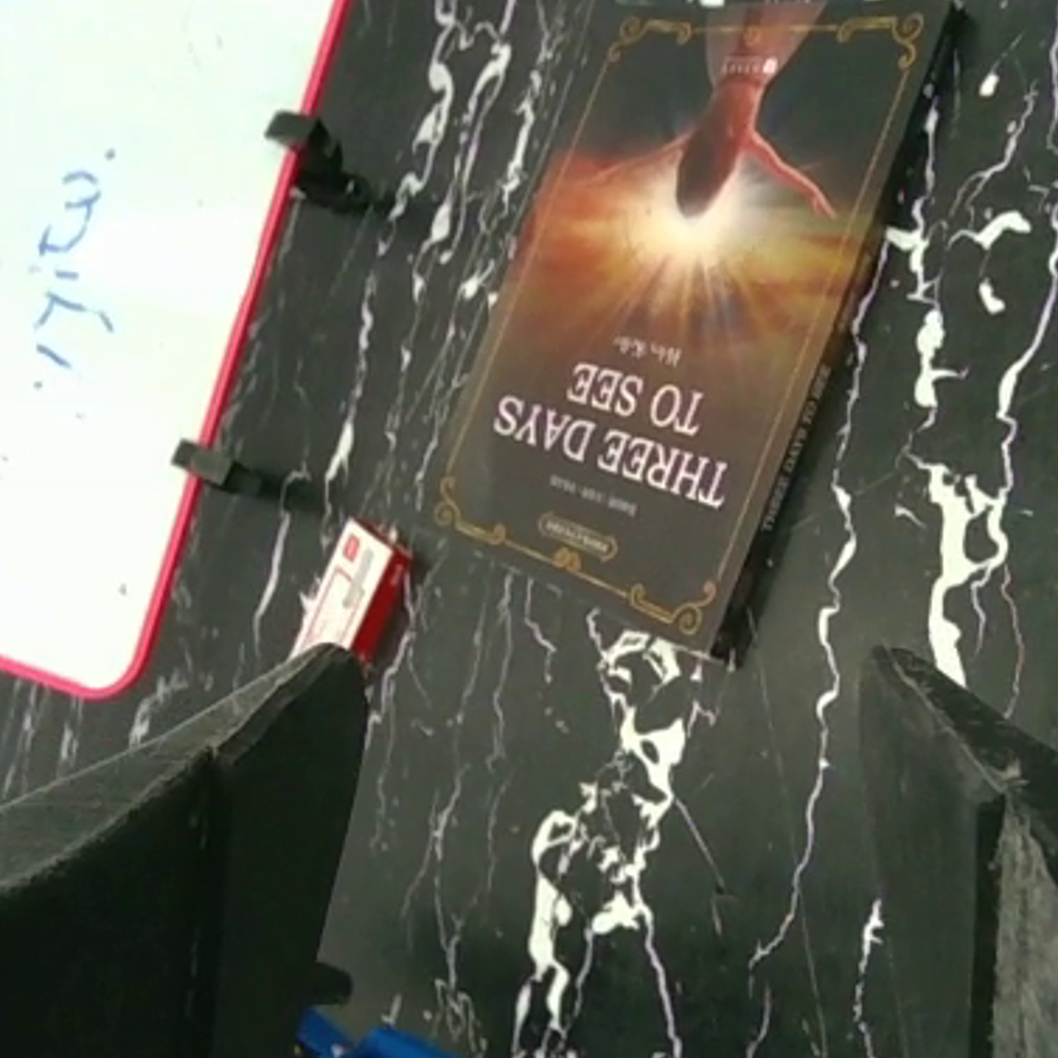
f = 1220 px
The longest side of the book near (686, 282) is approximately 20.7 centimeters.
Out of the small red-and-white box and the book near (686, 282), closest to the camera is the book.
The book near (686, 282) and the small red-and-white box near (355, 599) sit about 19.2 centimeters from each other.
